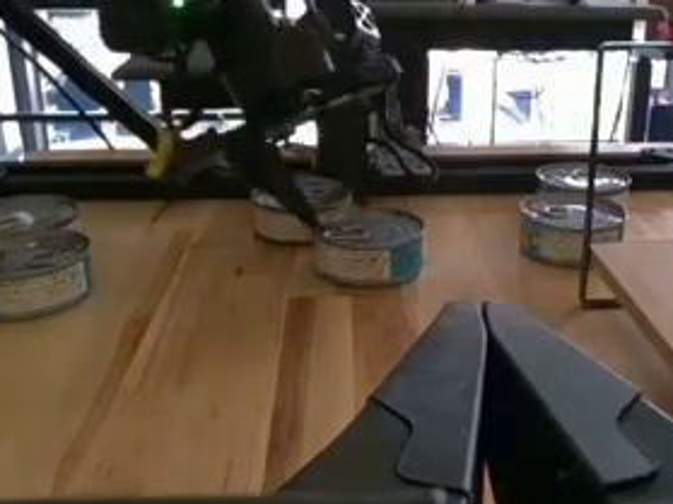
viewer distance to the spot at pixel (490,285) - 57.2 centimeters
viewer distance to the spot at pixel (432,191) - 77.4 centimeters
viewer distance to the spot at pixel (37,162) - 80.5 centimeters
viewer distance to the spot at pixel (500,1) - 103.2 centimeters
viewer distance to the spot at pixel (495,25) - 98.6 centimeters
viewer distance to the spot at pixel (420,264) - 59.7 centimeters
